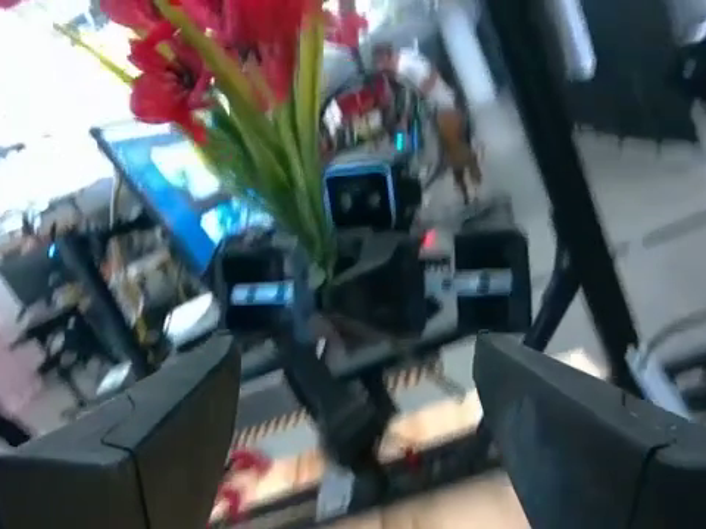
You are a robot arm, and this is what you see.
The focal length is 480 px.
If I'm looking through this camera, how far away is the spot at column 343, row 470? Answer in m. Around 0.664 metres
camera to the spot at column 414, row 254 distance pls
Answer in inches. Around 10.6 inches
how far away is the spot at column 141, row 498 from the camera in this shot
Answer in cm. Around 5.8 centimetres
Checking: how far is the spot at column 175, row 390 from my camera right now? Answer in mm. Around 73 millimetres
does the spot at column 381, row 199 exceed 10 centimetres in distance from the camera Yes
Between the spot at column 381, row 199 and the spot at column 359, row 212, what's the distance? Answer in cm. Around 1.7 centimetres
